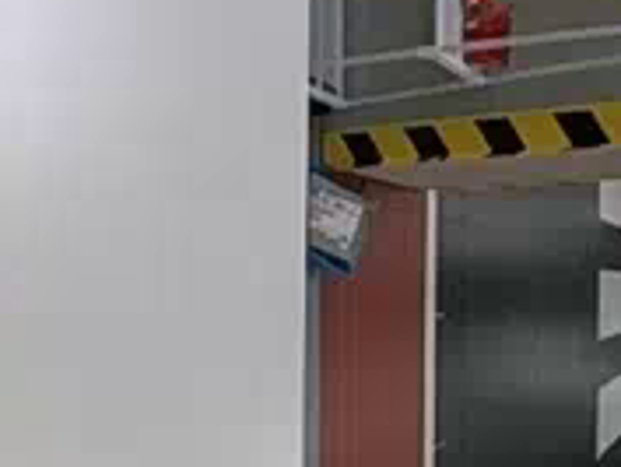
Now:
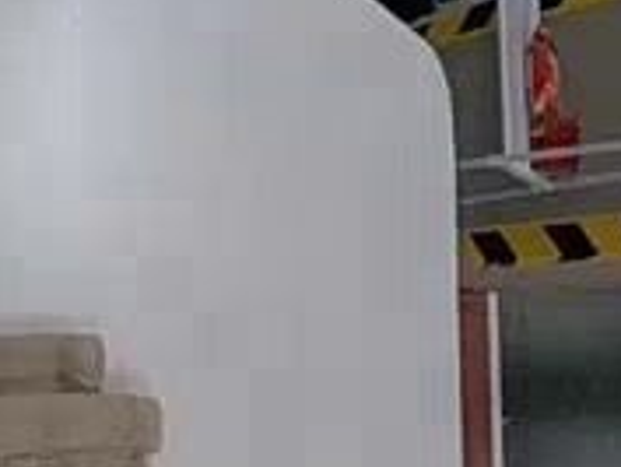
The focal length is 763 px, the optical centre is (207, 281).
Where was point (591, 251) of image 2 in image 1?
[519, 146]
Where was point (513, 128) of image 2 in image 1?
[446, 19]
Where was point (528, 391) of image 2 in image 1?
[464, 290]
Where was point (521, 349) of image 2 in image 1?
[458, 248]
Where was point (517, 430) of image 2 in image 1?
[451, 326]
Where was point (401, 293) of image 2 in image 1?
[234, 131]
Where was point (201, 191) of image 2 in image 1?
out of view
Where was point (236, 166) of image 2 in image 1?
out of view
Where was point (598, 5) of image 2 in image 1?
out of view
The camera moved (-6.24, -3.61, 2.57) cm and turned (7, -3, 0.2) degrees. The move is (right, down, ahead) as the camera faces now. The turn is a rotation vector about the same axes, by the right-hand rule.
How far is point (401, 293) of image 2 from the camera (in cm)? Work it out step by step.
In image 1: (234, 131)
Lens distortion: small
Corrected for the turn = (234, 131) rotated by (-7, 3, -0.2) degrees = (273, 226)
Parallax in x = 273 - 401 = -128 px
Pixels from centre = 273 - 207 = 66 px
Depth = (focal length · move right - pixels from centre · move ahead) / parallax = (763 · (-6.24) - 66 · 2.57) / (-128) = (-4761.12 - 169.62) / (-128) = -4930.74 / (-128) = 38.5 cm
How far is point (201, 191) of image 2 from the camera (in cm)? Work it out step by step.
In image 1: out of view, so can't triangulate
Depth ≈ 26.7 cm
